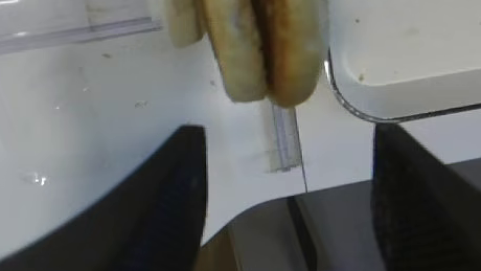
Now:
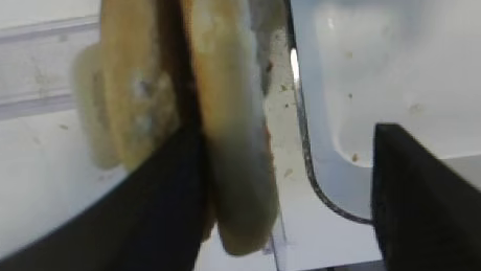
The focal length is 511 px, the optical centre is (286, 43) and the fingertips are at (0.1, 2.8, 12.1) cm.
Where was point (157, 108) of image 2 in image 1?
out of view
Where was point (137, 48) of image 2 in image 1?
out of view
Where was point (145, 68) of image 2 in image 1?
out of view
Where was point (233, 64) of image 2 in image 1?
out of view
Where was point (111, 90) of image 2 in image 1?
out of view
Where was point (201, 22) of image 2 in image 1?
out of view
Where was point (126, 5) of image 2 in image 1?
out of view
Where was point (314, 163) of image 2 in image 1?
[333, 69]
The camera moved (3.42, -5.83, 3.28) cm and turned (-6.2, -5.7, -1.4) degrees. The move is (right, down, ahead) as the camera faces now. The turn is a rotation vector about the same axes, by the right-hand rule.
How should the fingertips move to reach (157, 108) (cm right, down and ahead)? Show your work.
Match in image 1: out of view, so can't triangulate
Estimated depth ≈ 12.1 cm
Right of the camera = (x − centre x) × depth ÷ focal length = (157 − 286) × 12.1 ÷ 511 = -3.1 cm
Down from the camera = (y − centre y) × depth ÷ focal length = (108 − 43) × 12.1 ÷ 511 = 1.5 cm
From the fingertips = (right, down, depth) − fingertips = (-3.1, 1.5, 12.1) − (0.1, 2.8, 12.1) = (-3.2, -1.3, 0.0) cm
Between the fingers? maybe
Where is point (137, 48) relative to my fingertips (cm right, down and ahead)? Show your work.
Match in image 1: out of view, so can't triangulate
Estimated depth ≈ 12.0 cm
Right of the camera = (x − centre x) × depth ÷ focal length = (137 − 286) × 12.0 ÷ 511 = -3.5 cm
Down from the camera = (y − centre y) × depth ÷ focal length = (48 − 43) × 12.0 ÷ 511 = 0.1 cm
From the fingertips = (right, down, depth) − fingertips = (-3.5, 0.1, 12.0) − (0.1, 2.8, 12.1) = (-3.6, -2.7, -0.1) cm
Between the fingers? no
